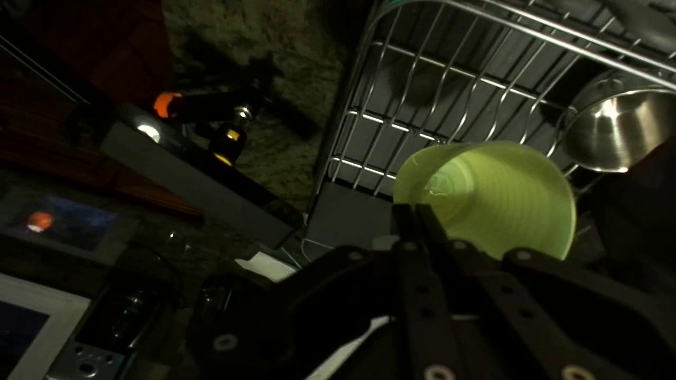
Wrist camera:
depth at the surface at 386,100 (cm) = 41.5
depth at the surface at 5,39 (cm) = 41.0
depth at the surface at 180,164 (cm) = 29.5
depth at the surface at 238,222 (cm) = 32.7
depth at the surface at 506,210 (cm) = 22.6
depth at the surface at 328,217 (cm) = 49.1
